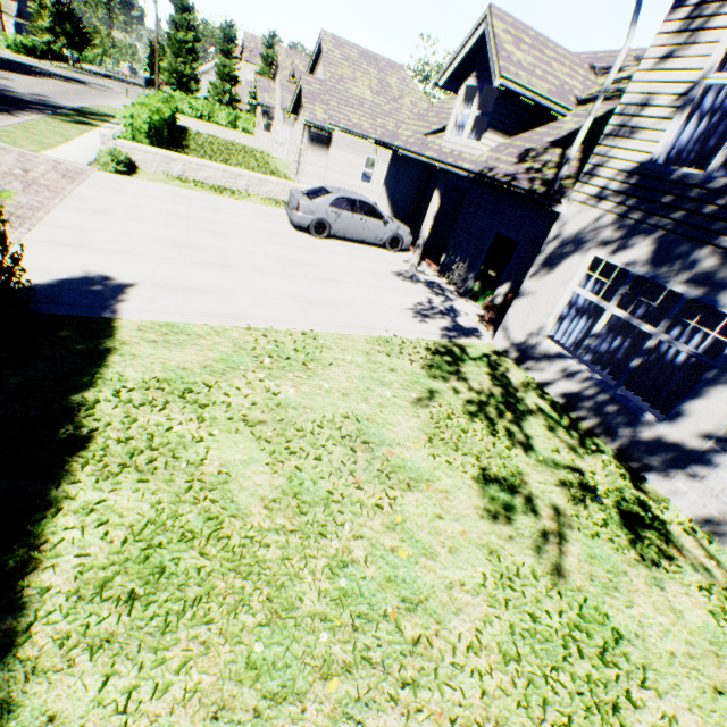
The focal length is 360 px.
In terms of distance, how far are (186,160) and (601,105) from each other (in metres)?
14.3

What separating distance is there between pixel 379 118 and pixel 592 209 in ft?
61.5

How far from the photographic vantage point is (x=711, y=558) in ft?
16.4

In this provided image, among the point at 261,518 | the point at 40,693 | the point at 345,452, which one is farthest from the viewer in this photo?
the point at 345,452

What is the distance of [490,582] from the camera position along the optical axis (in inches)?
150

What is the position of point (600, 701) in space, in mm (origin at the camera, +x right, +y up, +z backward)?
(2056, -2934, -3156)

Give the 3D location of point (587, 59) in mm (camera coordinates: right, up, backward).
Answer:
(7483, 10136, -12125)

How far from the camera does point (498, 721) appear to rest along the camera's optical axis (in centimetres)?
284

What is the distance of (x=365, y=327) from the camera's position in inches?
314

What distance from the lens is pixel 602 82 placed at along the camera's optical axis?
1048 centimetres

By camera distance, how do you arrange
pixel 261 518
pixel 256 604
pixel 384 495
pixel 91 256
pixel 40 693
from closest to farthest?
pixel 40 693 → pixel 256 604 → pixel 261 518 → pixel 384 495 → pixel 91 256

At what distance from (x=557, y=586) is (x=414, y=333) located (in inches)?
218

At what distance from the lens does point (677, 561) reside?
4.78 metres

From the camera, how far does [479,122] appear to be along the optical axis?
1068 cm

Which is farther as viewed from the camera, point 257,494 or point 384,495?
point 384,495

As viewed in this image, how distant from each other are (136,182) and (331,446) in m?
13.0

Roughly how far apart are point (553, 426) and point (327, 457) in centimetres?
453

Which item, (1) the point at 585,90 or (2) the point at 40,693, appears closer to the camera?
(2) the point at 40,693

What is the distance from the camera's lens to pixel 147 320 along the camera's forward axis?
5.97 metres

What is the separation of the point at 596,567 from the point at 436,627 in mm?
2371

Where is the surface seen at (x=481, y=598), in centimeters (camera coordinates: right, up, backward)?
(117, -234, -363)

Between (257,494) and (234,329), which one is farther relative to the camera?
(234,329)

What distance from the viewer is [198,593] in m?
2.96
